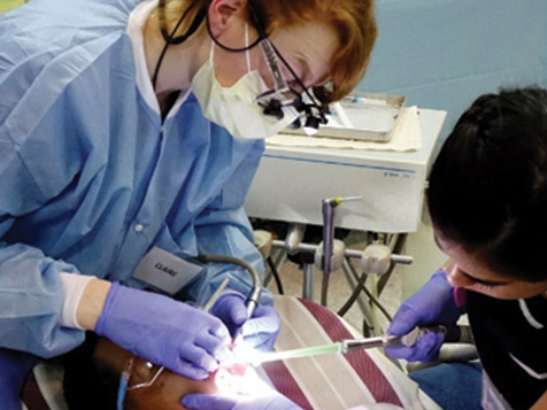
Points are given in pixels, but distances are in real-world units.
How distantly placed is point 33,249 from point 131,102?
0.87 feet

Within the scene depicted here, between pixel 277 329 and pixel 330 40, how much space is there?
1.67 feet

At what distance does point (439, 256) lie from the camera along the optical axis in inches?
89.7

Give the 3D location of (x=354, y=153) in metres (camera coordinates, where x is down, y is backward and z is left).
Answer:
(-0.10, -1.89, -0.16)

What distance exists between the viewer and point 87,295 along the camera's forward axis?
1377mm

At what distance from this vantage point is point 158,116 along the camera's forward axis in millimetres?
1474

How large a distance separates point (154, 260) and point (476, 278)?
603 millimetres

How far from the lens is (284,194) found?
1954mm

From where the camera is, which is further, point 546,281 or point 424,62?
point 424,62

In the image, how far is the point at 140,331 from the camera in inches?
53.9

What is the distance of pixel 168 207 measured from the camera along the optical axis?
5.14ft

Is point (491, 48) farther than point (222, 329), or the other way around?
point (491, 48)

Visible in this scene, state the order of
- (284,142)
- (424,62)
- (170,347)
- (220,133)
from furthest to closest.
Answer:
(424,62) → (284,142) → (220,133) → (170,347)

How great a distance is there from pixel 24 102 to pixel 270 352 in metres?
0.59

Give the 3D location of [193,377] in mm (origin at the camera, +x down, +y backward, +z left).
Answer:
(253, -1394, 117)

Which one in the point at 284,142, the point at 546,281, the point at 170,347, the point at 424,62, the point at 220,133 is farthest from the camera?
the point at 424,62

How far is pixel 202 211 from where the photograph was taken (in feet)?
5.66

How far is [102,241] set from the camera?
1.50 metres

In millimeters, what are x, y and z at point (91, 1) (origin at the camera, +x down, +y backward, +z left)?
(-321, -1495, 287)

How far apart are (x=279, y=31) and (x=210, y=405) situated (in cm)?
55

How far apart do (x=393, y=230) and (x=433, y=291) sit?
10.9 inches

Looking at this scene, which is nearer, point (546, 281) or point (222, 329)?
point (546, 281)

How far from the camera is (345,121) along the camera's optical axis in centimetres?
199
